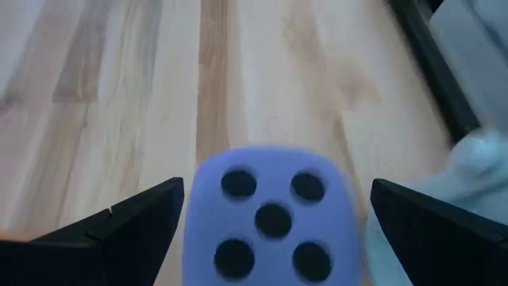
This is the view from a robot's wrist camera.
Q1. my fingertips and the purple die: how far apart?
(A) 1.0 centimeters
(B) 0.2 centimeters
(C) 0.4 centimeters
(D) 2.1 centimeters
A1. D

